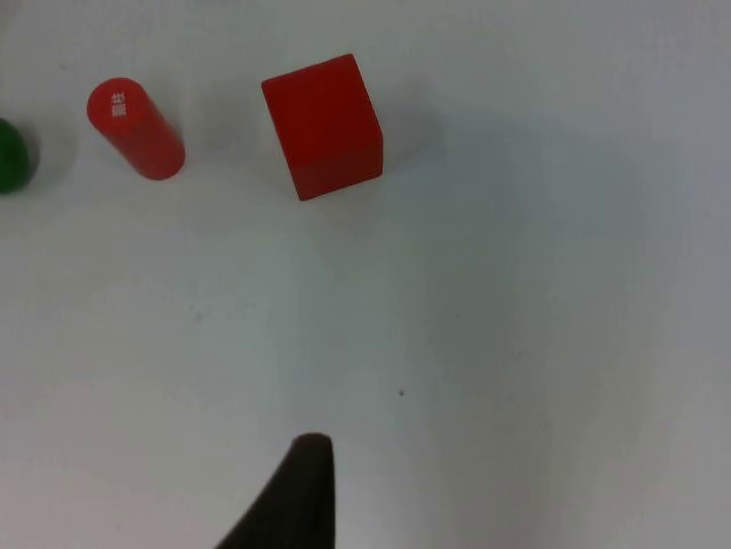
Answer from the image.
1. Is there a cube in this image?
Yes.
